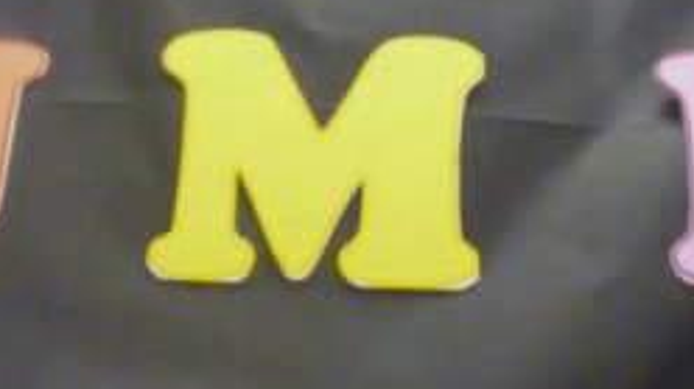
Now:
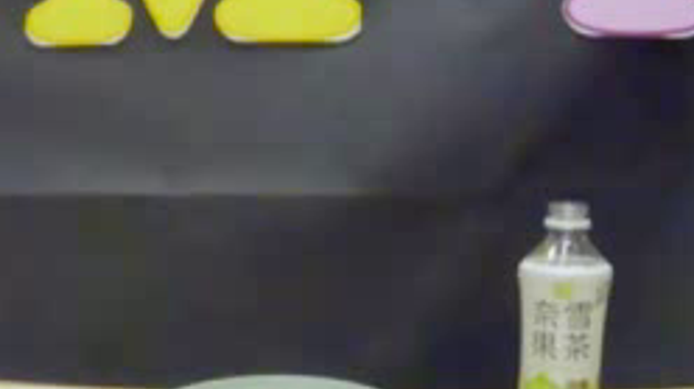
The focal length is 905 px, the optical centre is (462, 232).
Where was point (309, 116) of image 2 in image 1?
[429, 360]
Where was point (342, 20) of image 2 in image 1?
[462, 270]
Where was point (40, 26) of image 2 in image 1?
[163, 259]
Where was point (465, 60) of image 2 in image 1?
[579, 308]
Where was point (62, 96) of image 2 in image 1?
[184, 330]
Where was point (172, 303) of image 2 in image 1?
out of view
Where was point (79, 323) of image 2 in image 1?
out of view
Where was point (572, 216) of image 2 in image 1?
out of view
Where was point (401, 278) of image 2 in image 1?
out of view
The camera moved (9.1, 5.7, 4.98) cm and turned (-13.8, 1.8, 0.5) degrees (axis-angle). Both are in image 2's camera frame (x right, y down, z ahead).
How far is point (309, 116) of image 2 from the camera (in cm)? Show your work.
In image 1: (429, 360)
Lens distortion: too large to triangulate
Estimated depth ≈ 89.0 cm
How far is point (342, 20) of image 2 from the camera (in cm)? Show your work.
In image 1: (462, 270)
Lens distortion: too large to triangulate
Estimated depth ≈ 89.3 cm
